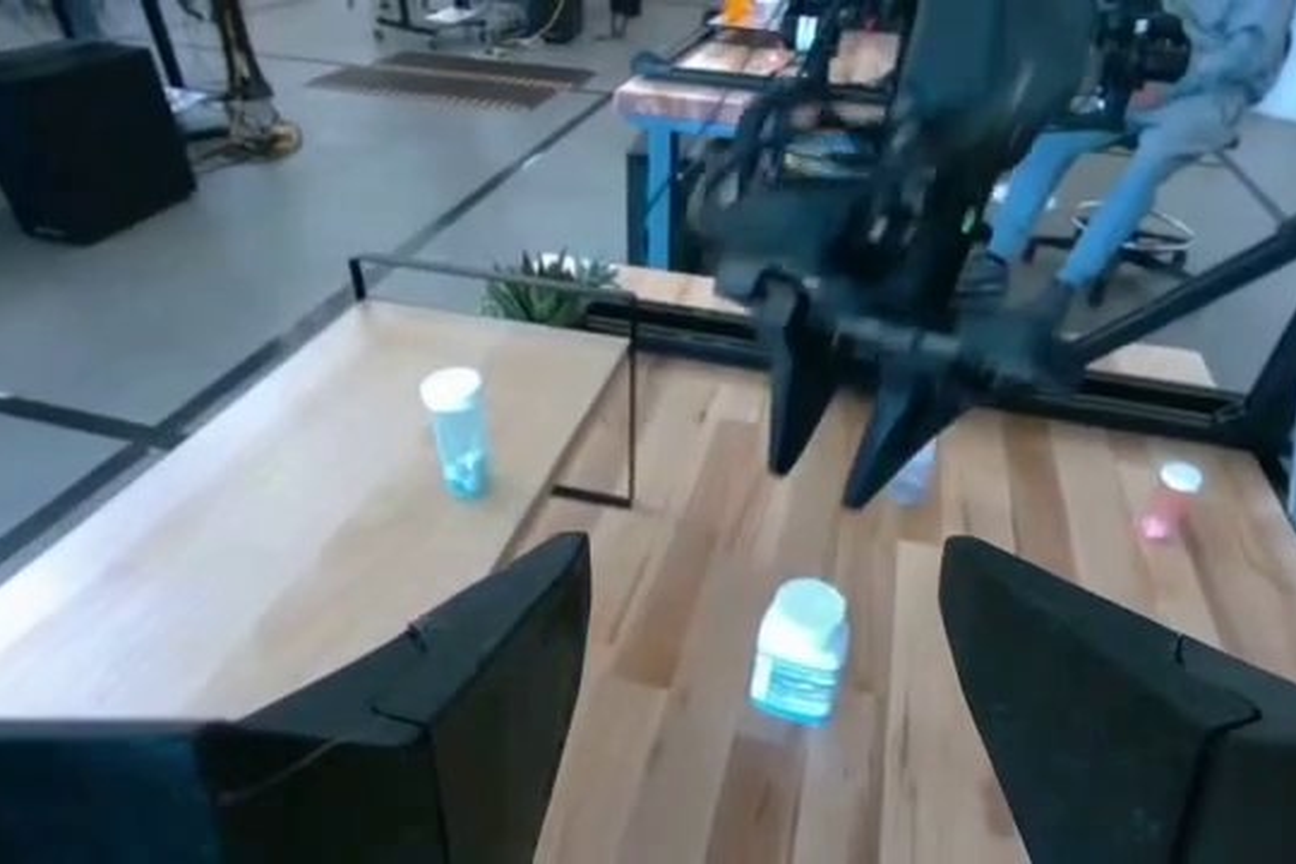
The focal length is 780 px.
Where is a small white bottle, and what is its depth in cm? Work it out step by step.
Pixel: (805, 627)
Opposite edges: (759, 640), (843, 659)
Span in pixels = sqrt((843 - 759)^2 + (659 - 640)^2) = 86 px
True span: about 4.7 cm
Distance from the camera = focal length * true span / span in pixels = 780 * 4.7 / 86 = 42.6 cm
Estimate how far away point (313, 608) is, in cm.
32.6
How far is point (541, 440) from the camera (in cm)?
42.3
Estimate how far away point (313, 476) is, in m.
0.39
